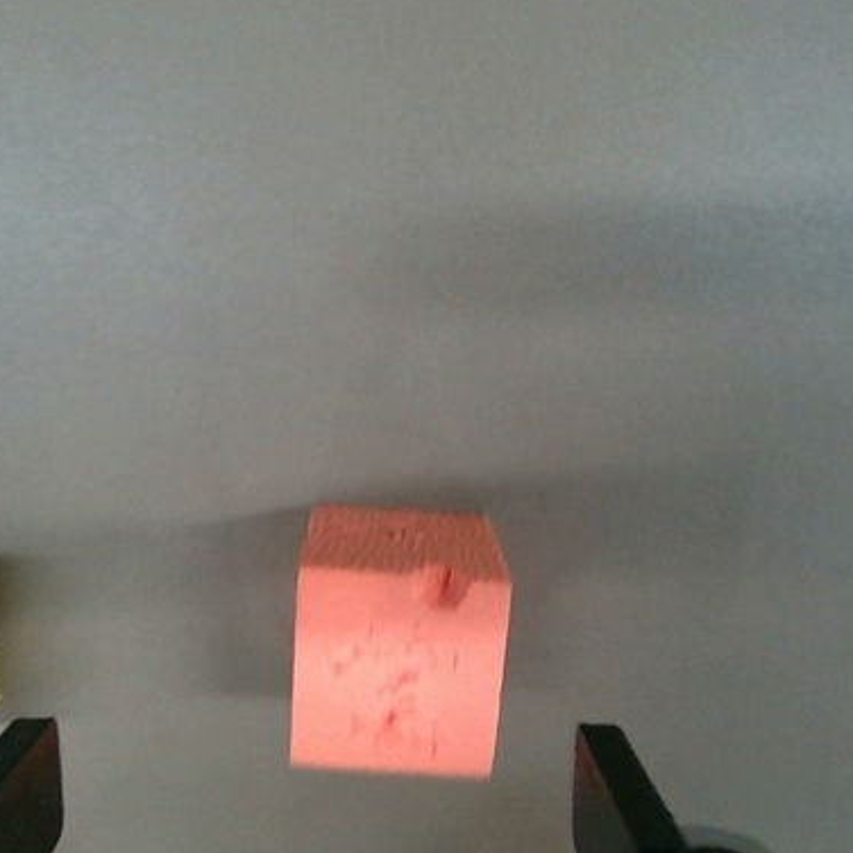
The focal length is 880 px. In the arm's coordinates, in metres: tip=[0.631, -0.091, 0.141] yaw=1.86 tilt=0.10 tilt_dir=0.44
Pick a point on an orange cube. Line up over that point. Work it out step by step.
Orange cube: at (402, 609)
Spot straight below the gripper: (331, 611)
Gap right in the image ~ 0.020 m
Gap up in the image ~ 0.000 m
Image right, in the arm's axes = (cos(yaw), sin(yaw)) = (cos(1.86), sin(1.86)) = (-0.285, 0.958)
Image up, in the arm's axes = (-sin(yaw), cos(yaw)) = (-0.958, -0.285)
Move = gap right * image right + gap up * image up = 0.020 * (-0.285, 0.958) + 0.000 * (-0.958, -0.285) = (-0.006, 0.019) m
Goal = tip + move = (0.631, -0.091) + (-0.006, 0.019) = (0.625, -0.072) m
Distance to move = sqrt((-0.006)**2 + 0.019**2) = 0.01992 m
Already lined up (within 0.02 m)? 0.01992 < 0.02, so yes
